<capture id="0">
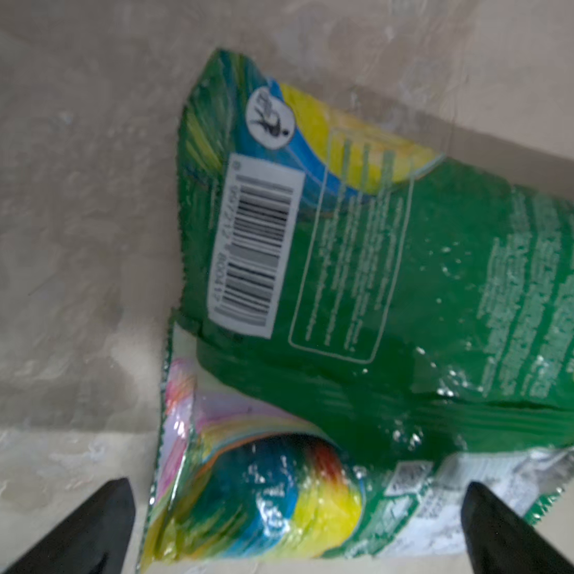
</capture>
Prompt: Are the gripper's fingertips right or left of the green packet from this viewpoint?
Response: left

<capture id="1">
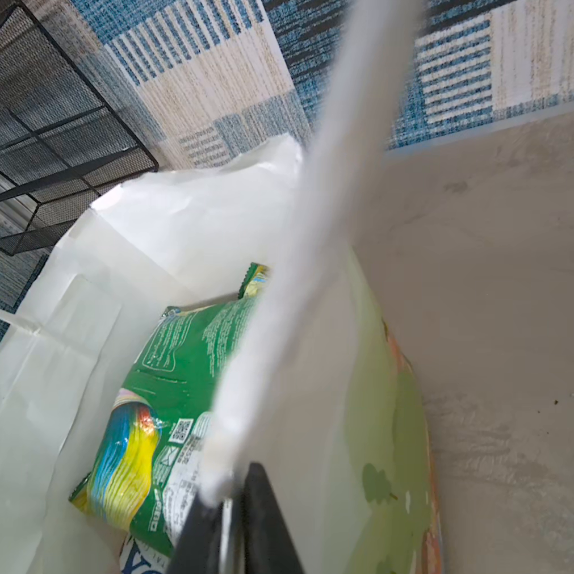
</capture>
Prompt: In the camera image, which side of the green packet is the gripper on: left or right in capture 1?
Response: right

